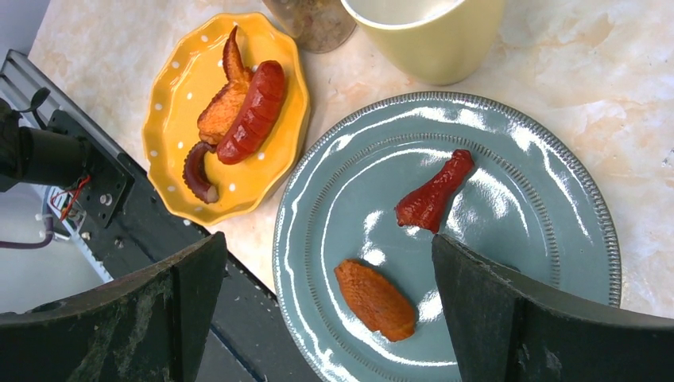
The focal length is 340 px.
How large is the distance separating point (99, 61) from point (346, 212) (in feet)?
1.352

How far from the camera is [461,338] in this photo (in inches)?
4.55

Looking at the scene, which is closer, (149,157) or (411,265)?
(411,265)

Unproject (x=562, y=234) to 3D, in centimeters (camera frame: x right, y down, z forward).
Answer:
(13.0, 2.4, 19.7)

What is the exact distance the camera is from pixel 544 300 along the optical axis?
0.079 metres

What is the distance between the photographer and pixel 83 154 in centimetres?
40.6

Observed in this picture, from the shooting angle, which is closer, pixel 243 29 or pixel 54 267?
pixel 243 29

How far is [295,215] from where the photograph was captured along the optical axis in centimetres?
27.0

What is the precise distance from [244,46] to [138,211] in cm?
21.3

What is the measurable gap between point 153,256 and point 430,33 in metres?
0.337

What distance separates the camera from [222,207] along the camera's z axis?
31.2 centimetres

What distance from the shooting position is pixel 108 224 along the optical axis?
15.30 inches

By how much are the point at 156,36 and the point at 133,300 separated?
0.415m

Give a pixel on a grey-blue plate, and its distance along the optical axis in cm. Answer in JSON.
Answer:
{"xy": [509, 207], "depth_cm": 21.4}

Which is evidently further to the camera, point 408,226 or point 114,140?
point 114,140

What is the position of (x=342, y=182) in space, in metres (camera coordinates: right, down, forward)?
(0.004, -0.008, 0.262)

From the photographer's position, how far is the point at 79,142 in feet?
1.342

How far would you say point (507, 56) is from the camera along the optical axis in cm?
23.1
